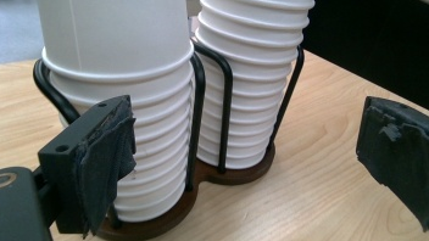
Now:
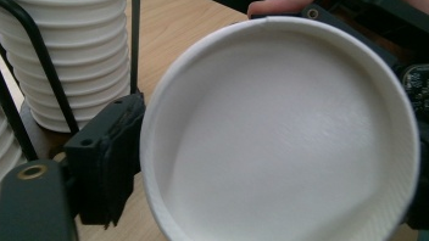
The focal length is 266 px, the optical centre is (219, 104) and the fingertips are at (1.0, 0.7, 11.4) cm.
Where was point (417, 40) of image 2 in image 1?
out of view
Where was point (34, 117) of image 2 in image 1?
[198, 148]
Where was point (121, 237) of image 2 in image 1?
out of view
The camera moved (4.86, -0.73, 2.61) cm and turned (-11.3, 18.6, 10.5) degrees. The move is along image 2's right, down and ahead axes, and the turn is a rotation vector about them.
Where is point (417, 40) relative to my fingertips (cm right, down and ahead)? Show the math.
Same point in image 1: out of view, so can't triangulate
Depth by eye ≈ 11.9 cm
Right of the camera = (x - centre x) × depth / focal length = (417 - 219) × 11.9 / 266 = 8.9 cm
Down from the camera = (y - centre y) × depth / focal length = (40 - 104) × 11.9 / 266 = -2.9 cm
Offset = (right, down, depth) - fingertips = (8.9, -2.9, 11.9) - (1.0, 0.7, 11.4) = (7.9, -3.6, 0.5) cm
Between the fingers? no
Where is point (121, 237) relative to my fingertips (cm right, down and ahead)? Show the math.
Same point in image 1: out of view, so can't triangulate
Depth by eye ≈ 18.4 cm
Right of the camera ≈ -6.9 cm
Down from the camera ≈ 9.3 cm
Offset = (right, down, depth) - fingertips = (-6.9, 9.3, 18.4) - (1.0, 0.7, 11.4) = (-7.9, 8.6, 7.0) cm
Between the fingers? no
